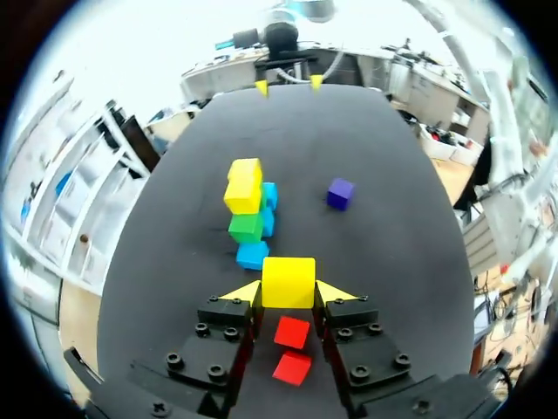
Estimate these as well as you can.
- Would a robot that picked up the yellow cube at column 288, row 277 and carried it to the green cube at column 245, row 227 need to move it farther from the camera or closer to the camera? Return JSON.
- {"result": "farther"}
- Seen in the photo, is the purple cube at column 340, row 192 positioned left or right of the blue cube at column 250, row 255? Return JSON.
- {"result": "right"}
- Taking the blue cube at column 250, row 255 as the reference, is the yellow cube at column 288, row 277 closer or farther from the camera's point of view? Return JSON.
- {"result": "closer"}
- Is the yellow cube at column 288, row 277 wider than 2.6 inches across? Return JSON.
- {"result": false}
- Is the purple cube at column 340, row 192 too wide for the fingers, given they open to 0.6 inches? Return JSON.
- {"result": true}
- For moving the purple cube at column 340, row 192 to the yellow cube at column 288, row 277, state the direction in the image: up or down. Return JSON.
- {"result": "down"}
- The purple cube at column 340, row 192: which way does the green cube at column 245, row 227 have to move to get there, right or left? Return JSON.
- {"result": "right"}
